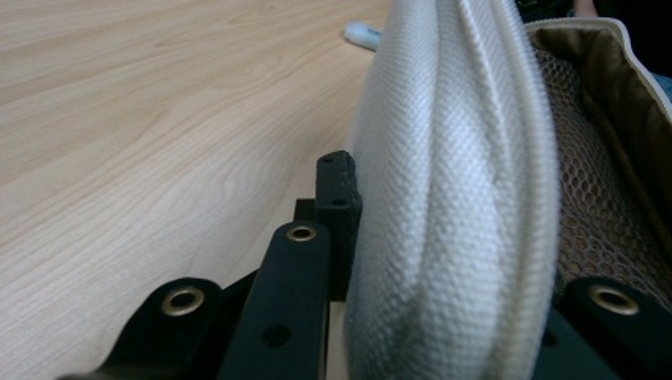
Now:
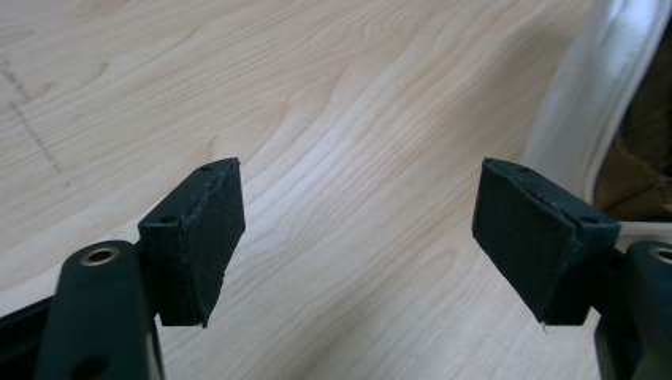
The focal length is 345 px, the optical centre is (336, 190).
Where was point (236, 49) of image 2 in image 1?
[34, 241]
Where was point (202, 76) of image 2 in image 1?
out of view
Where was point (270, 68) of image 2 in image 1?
[84, 272]
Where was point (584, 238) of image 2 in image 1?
on the gripper
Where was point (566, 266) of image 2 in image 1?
on the gripper
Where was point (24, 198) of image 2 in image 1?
out of view
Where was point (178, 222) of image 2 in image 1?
on the gripper
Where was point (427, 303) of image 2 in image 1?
out of view
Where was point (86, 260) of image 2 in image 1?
on the gripper
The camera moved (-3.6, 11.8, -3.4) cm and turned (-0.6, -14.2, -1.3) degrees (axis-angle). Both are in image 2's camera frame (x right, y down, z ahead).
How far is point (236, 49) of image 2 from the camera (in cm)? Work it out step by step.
In image 1: (34, 241)
Lens distortion: small
Corrected for the turn = (34, 241) rotated by (0.6, 14.2, 1.3) degrees = (160, 225)
Shift in y = 225 − 49 = 176 px
Pixels from centre = 225 − 190 = 35 px
Depth = (focal length × move down − pixels from centre × move ahead) / shift = (345 × 11.8 − 35 × (-3.4)) / 176 = (4071 − (-119)) / 176 = 4190 / 176 = 23.8 cm
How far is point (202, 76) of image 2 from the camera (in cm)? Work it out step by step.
In image 1: out of view, so can't triangulate
Depth ≈ 21.8 cm
